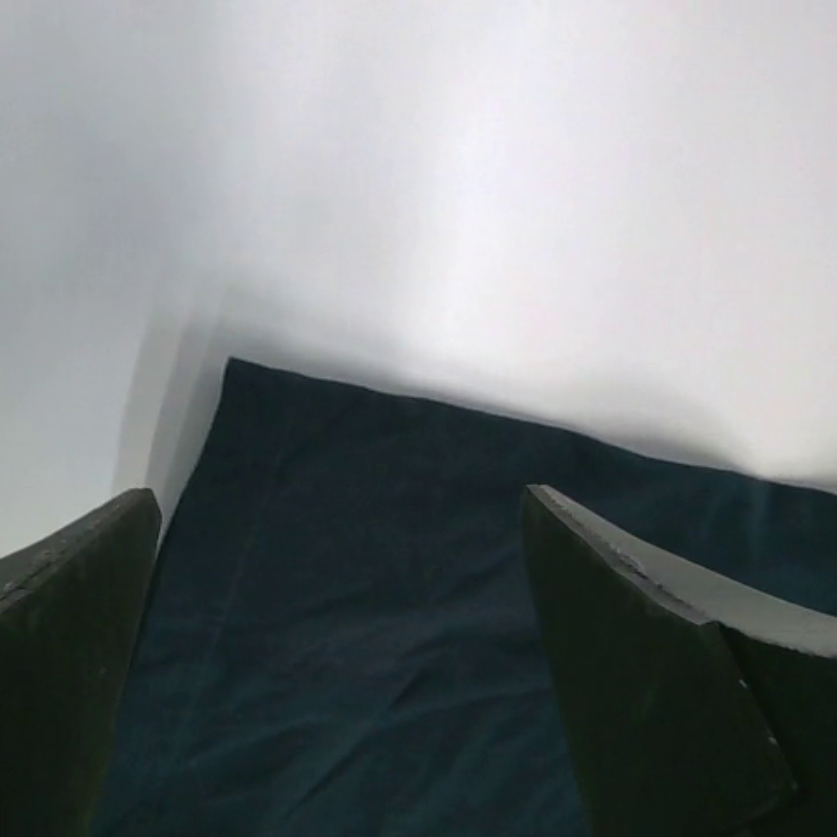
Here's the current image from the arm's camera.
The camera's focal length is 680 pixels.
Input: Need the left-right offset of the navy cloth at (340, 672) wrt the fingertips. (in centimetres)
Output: Right: 0.2 centimetres
